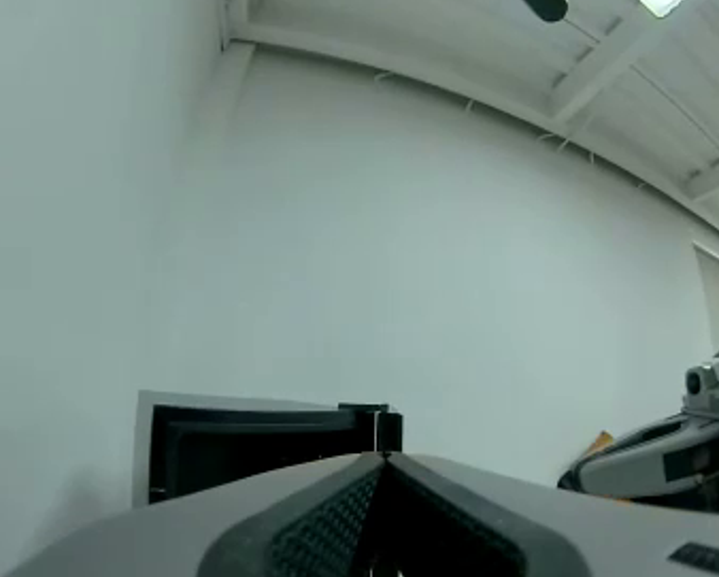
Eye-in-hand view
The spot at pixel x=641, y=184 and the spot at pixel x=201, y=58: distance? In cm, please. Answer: Best guess: 328.9 cm.
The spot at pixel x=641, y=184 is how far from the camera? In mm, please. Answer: 2070 mm.
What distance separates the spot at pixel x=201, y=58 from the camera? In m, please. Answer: Depth: 1.422 m.
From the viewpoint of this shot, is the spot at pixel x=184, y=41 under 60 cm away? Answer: no
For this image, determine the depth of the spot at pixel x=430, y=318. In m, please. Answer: Somewhere near 1.418 m.
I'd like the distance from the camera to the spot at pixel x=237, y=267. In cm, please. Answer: 127.5 cm.
